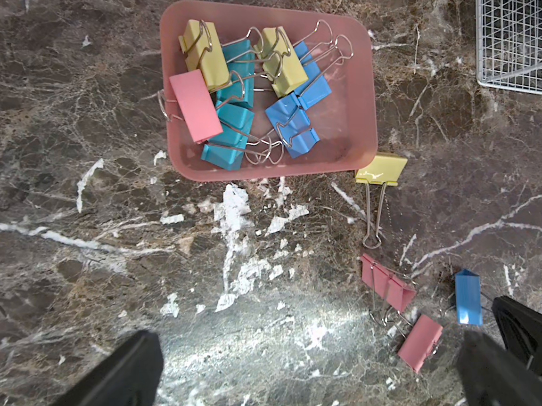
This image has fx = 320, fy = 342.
If someone pokes the right side of the yellow clip at 205,58 from the camera's perspective, does it slide farther or closer with respect to the blue clip at 466,278?
farther
If the image is revealed gradually from the bottom up, which of the blue clip at 466,278 or the pink clip at 189,88 appears last?
the pink clip
Which arrow key, right or left, moves a cursor on this image from the yellow clip at 205,58 toward the blue clip at 466,278?
right
